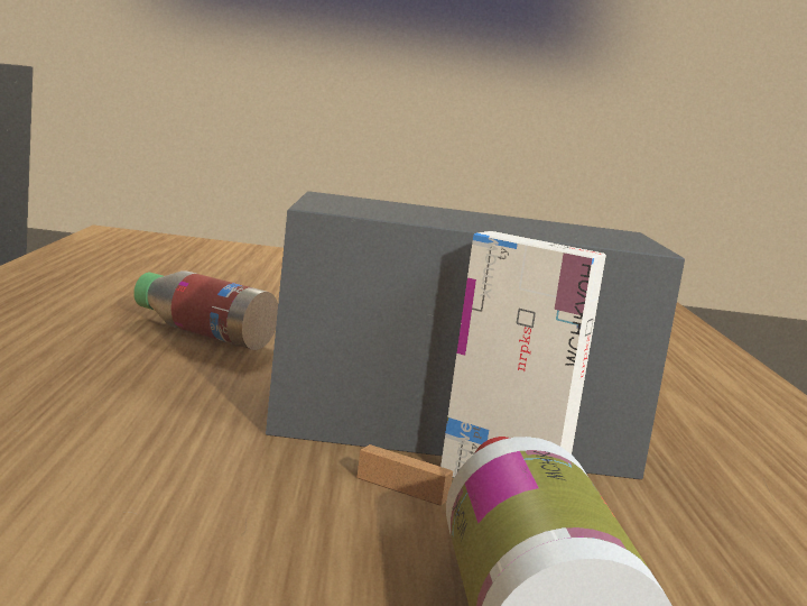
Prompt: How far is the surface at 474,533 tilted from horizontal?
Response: 68 deg

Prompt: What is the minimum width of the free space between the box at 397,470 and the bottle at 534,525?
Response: 2.2 centimeters

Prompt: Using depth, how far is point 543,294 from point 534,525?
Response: 17.7 centimeters

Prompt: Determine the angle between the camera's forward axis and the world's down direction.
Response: 78 deg

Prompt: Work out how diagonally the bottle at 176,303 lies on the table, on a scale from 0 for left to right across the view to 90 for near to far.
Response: 29 deg

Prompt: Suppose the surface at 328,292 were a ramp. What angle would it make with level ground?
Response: 90 deg

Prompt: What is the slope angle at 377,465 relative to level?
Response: 90 deg

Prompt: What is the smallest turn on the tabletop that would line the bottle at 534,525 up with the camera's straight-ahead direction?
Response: 6 deg

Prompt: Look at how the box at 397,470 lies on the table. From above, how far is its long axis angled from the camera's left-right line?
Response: 27 deg

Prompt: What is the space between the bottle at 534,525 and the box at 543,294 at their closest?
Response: 3.1 centimeters

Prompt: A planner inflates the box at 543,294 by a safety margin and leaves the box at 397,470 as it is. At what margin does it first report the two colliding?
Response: 2.9 centimeters

